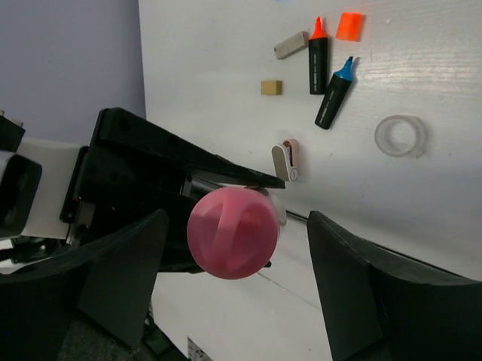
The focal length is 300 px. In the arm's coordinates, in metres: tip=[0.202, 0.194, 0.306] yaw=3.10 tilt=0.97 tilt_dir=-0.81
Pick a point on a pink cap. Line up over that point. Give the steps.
Pink cap: pixel (232, 234)
Spot straight below the gripper: (235, 216)
Error right in the picture ≈ 0.014 m
Error up in the picture ≈ 0.000 m
Picture right, in the arm's axes = (cos(yaw), sin(yaw)) = (cos(3.10), sin(3.10)) = (-0.999, 0.042)
Picture up, in the arm's axes = (-sin(yaw), cos(yaw)) = (-0.042, -0.999)
Move = error right × picture right + error up × picture up = 0.014 × (-0.999, 0.042) + 0.000 × (-0.042, -0.999) = (-0.014, 0.001) m
Target = tip + move = (0.202, 0.194) + (-0.014, 0.001) = (0.188, 0.195) m
Length of the move = √((-0.014)² + 0.001²) = 0.014 m
Lined up before moving (within 0.02 m)? 0.014 < 0.02, so yes
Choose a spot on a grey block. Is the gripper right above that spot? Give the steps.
Grey block: pixel (291, 45)
Spot straight below the gripper: (235, 216)
Error right in the picture ≈ -0.187 m, after correcting for the viewing angle (in raw pixels, the point is right of the landing spot)
Error up in the picture ≈ 0.135 m
Picture right, in the arm's axes = (cos(yaw), sin(yaw)) = (cos(3.10), sin(3.10)) = (-0.999, 0.042)
Picture up, in the arm's axes = (-sin(yaw), cos(yaw)) = (-0.042, -0.999)
Move = error right × picture right + error up × picture up = -0.187 × (-0.999, 0.042) + 0.135 × (-0.042, -0.999) = (0.181, -0.143) m
Target = tip + move = (0.202, 0.194) + (0.181, -0.143) = (0.383, 0.051) m
Length of the move = √(0.181² + (-0.143)²) = 0.231 m
Lined up (within 0.02 m)? 0.231 ≥ 0.02, so no
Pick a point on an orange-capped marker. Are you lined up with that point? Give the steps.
Orange-capped marker: pixel (316, 56)
Spot straight below the gripper: (235, 216)
Error right in the picture ≈ -0.141 m, after correcting for the viewing angle (in raw pixels, the point is right of the landing spot)
Error up in the picture ≈ 0.115 m
Picture right, in the arm's axes = (cos(yaw), sin(yaw)) = (cos(3.10), sin(3.10)) = (-0.999, 0.042)
Picture up, in the arm's axes = (-sin(yaw), cos(yaw)) = (-0.042, -0.999)
Move = error right × picture right + error up × picture up = -0.141 × (-0.999, 0.042) + 0.115 × (-0.042, -0.999) = (0.136, -0.121) m
Target = tip + move = (0.202, 0.194) + (0.136, -0.121) = (0.338, 0.073) m
Length of the move = √(0.136² + (-0.121)²) = 0.182 m
Lined up (within 0.02 m)? 0.182 ≥ 0.02, so no
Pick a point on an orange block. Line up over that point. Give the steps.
Orange block: pixel (350, 25)
Spot straight below the gripper: (235, 216)
Error right in the picture ≈ -0.098 m, after correcting for the viewing angle (in raw pixels, the point is right of the landing spot)
Error up in the picture ≈ 0.147 m
Picture right, in the arm's axes = (cos(yaw), sin(yaw)) = (cos(3.10), sin(3.10)) = (-0.999, 0.042)
Picture up, in the arm's axes = (-sin(yaw), cos(yaw)) = (-0.042, -0.999)
Move = error right × picture right + error up × picture up = -0.098 × (-0.999, 0.042) + 0.147 × (-0.042, -0.999) = (0.092, -0.151) m
Target = tip + move = (0.202, 0.194) + (0.092, -0.151) = (0.294, 0.043) m
Length of the move = √(0.092² + (-0.151)²) = 0.177 m
Lined up before moving (within 0.02 m)? 0.177 ≥ 0.02, so no
